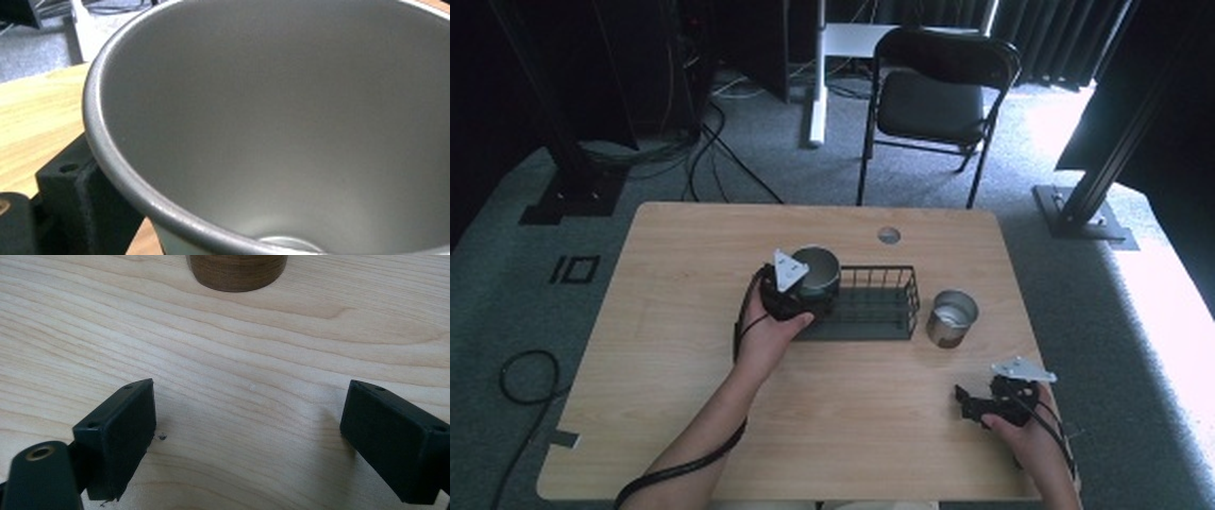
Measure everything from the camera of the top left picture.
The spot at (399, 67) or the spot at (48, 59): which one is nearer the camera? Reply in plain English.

The spot at (399, 67) is nearer.

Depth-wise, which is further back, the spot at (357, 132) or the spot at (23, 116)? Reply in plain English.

The more distant is the spot at (23, 116).

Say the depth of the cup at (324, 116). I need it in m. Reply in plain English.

It's about 0.099m away.

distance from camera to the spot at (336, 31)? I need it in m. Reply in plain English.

The depth is 0.089m.

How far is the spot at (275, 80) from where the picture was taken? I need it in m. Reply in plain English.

Somewhere near 0.097m.

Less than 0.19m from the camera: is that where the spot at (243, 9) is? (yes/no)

Yes

